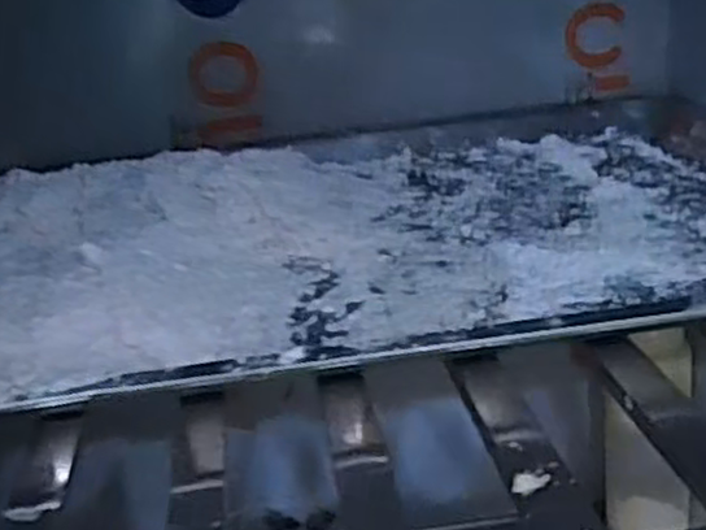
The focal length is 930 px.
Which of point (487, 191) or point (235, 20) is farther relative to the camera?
point (235, 20)

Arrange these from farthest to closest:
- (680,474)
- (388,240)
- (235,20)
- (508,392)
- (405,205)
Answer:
(235,20), (405,205), (388,240), (508,392), (680,474)

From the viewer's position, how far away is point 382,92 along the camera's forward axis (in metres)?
0.734

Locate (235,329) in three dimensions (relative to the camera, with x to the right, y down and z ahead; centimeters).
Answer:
(-5.3, 2.9, 41.8)

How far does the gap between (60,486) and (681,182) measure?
0.423 meters

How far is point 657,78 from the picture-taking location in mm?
734

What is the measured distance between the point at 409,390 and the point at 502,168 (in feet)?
1.043

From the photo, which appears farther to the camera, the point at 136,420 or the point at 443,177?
the point at 443,177

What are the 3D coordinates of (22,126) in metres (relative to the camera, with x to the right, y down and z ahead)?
(-0.270, -0.113, 0.752)

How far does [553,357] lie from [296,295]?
0.142 m

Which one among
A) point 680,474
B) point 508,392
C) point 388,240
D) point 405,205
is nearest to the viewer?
point 680,474

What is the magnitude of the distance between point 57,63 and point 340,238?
1.142ft

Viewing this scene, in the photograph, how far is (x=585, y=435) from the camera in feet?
1.138

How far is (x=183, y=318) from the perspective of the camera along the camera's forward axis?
16.01 inches

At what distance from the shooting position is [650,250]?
494 millimetres

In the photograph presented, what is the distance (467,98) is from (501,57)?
41 millimetres

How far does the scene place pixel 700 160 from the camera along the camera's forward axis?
0.635 metres

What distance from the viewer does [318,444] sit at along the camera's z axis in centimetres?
35.2

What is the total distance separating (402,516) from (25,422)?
170 mm

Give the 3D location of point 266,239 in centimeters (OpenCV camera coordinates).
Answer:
(-5.1, -1.5, 54.1)

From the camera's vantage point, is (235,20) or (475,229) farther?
(235,20)

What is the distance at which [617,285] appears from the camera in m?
0.453

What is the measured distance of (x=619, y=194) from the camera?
58.6 cm
